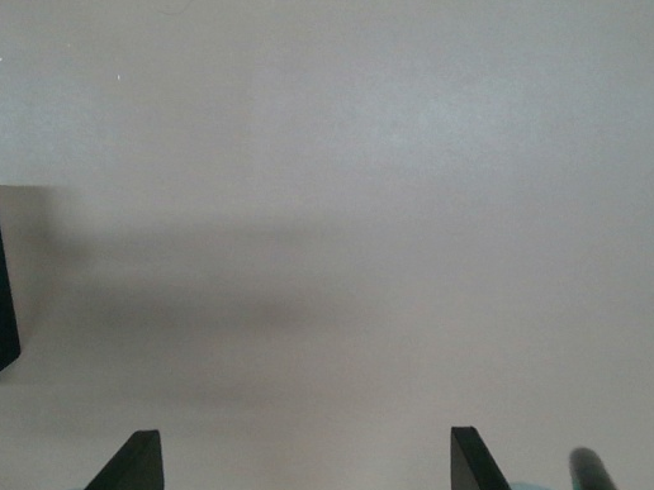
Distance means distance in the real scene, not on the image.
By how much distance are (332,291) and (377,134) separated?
7.72 inches

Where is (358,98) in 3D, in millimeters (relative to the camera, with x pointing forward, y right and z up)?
(567, 36, 169)

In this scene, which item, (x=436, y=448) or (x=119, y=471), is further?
(x=436, y=448)

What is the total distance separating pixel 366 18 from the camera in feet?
1.811

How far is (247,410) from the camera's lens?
639mm

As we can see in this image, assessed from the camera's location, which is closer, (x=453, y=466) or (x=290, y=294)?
(x=453, y=466)

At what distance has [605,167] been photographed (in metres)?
0.565

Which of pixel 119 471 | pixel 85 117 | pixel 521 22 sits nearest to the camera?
pixel 119 471

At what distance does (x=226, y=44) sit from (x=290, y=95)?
92mm

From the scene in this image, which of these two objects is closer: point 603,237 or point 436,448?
point 603,237

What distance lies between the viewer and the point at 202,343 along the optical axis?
2.055 ft

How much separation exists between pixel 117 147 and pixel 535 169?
49.5cm

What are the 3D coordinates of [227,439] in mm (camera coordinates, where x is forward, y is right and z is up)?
(648, -132, -260)

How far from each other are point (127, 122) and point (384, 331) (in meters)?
0.399

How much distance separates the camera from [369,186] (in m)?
0.583

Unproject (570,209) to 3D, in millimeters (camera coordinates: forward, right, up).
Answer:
(575, 290, 42)

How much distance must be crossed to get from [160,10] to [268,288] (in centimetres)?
34.2

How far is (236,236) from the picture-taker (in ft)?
1.972

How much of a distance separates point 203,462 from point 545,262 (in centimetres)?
51.6

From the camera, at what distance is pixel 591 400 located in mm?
613

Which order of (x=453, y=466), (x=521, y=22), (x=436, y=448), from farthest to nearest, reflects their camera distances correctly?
(x=436, y=448), (x=521, y=22), (x=453, y=466)

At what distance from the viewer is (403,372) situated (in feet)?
2.032

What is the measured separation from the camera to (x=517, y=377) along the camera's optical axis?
613 millimetres
